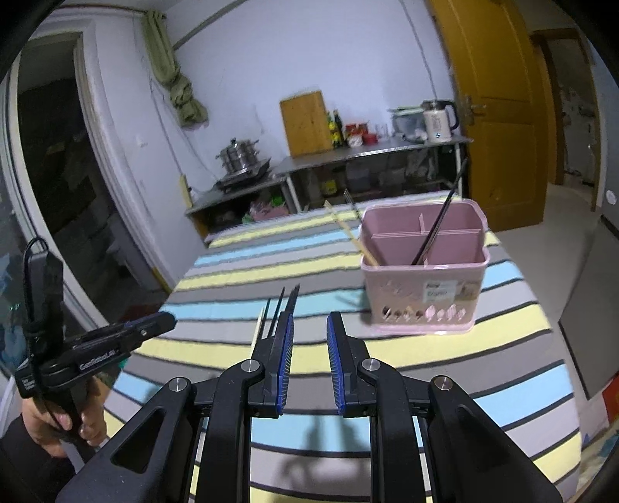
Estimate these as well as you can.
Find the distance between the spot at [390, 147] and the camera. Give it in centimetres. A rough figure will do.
116
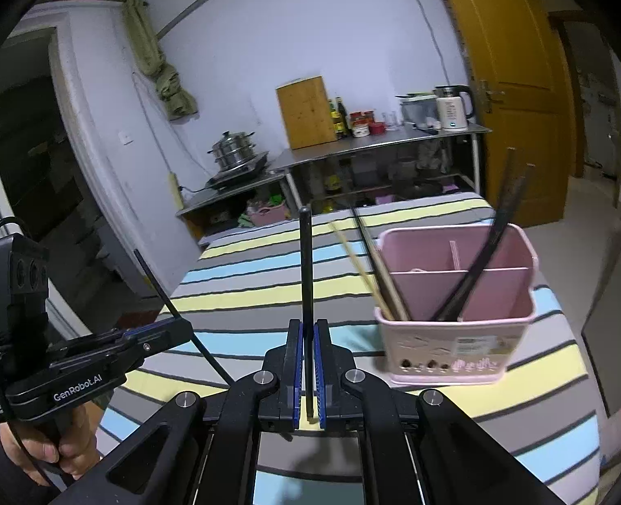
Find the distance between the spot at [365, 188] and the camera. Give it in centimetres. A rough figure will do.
154
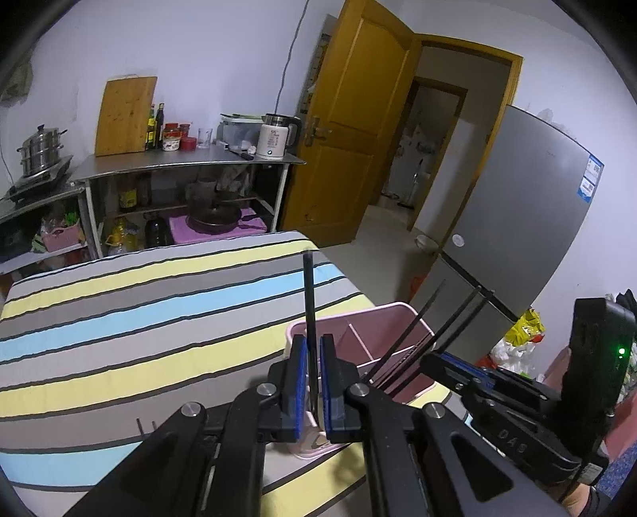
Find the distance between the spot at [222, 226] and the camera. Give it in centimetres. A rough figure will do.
118
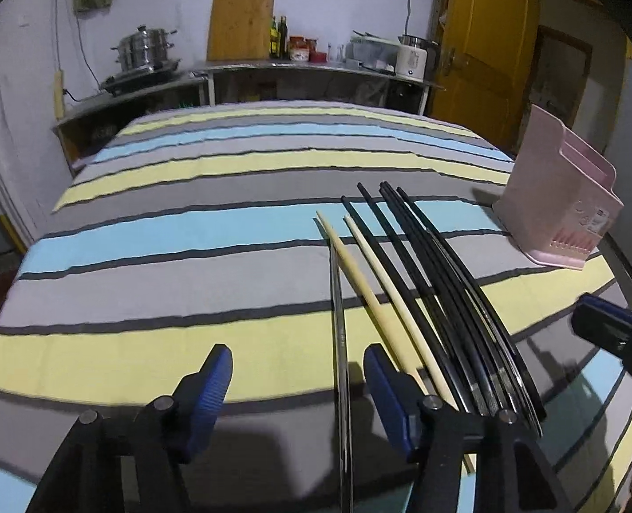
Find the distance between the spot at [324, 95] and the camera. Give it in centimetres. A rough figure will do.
135
